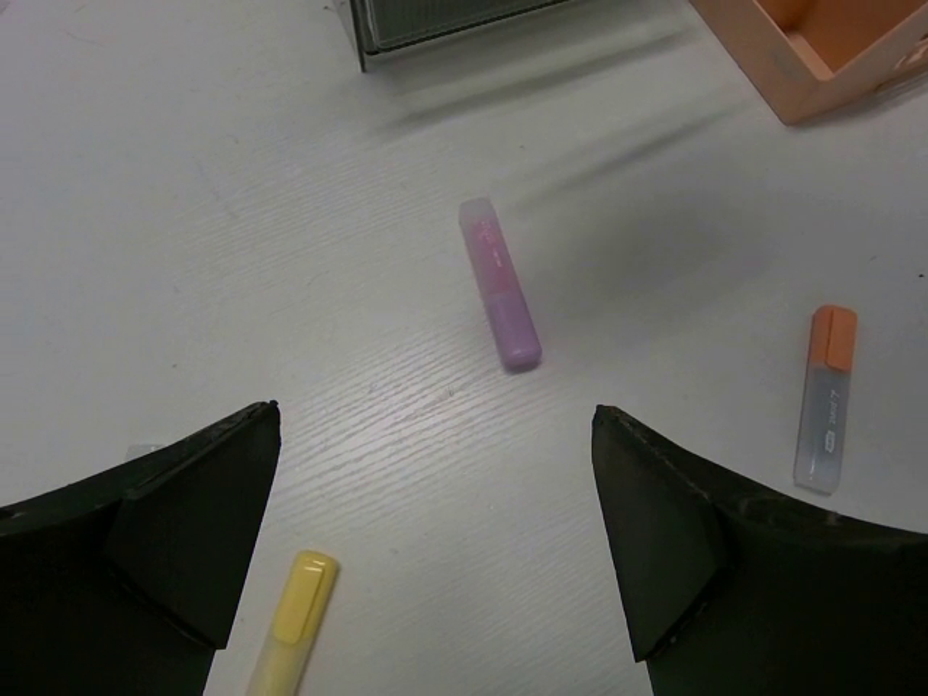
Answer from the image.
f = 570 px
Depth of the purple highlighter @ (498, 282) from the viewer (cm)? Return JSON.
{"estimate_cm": 35.6}
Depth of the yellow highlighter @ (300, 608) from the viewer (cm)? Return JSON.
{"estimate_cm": 29.5}
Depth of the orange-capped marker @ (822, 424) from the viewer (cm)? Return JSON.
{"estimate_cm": 33.4}
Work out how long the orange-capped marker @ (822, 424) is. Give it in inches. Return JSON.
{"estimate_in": 4.5}
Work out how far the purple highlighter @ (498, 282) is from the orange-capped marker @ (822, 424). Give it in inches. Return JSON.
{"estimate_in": 8.3}
